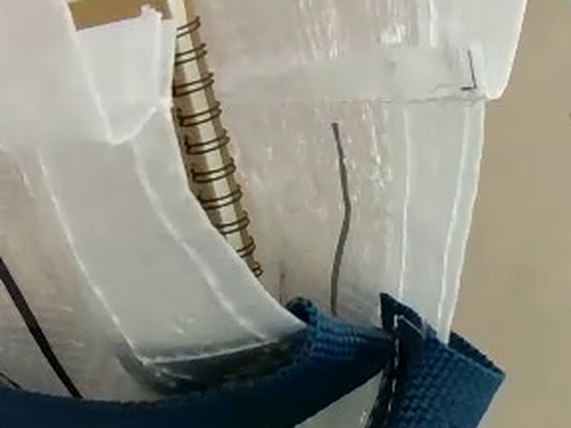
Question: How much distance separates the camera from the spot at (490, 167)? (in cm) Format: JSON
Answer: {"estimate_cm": 62.7}

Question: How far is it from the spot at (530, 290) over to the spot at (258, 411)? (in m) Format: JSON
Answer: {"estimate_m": 0.615}

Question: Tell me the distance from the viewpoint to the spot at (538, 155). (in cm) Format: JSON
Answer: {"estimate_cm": 70.9}

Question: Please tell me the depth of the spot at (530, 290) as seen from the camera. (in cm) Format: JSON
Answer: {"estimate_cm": 68.9}

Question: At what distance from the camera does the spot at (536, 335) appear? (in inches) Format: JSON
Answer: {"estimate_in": 27.6}

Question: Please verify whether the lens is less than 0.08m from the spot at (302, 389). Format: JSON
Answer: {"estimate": false}

